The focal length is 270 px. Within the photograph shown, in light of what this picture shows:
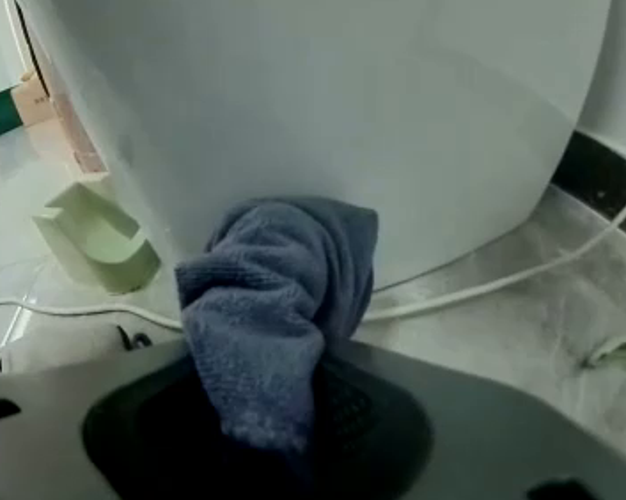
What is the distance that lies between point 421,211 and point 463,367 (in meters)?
0.13

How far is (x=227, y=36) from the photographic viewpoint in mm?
89

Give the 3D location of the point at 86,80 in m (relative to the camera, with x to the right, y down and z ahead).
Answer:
(-0.116, -0.085, 0.091)

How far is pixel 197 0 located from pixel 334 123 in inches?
3.52

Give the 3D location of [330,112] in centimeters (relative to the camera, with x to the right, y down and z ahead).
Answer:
(1.1, -7.1, 12.9)

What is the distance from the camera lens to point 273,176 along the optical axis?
0.481 ft

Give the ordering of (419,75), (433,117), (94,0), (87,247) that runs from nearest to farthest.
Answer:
(94,0) → (419,75) → (433,117) → (87,247)

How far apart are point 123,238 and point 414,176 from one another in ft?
1.04

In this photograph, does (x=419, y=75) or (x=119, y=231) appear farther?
(x=119, y=231)

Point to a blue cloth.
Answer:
(275, 286)

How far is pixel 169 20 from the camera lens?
77mm

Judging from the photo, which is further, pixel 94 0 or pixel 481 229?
pixel 481 229

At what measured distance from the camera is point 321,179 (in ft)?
0.52

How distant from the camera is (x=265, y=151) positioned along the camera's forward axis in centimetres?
13.5

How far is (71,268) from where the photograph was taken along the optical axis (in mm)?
240

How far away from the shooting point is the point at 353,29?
102 millimetres

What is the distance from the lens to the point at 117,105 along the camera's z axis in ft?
0.33

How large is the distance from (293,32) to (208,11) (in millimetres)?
39
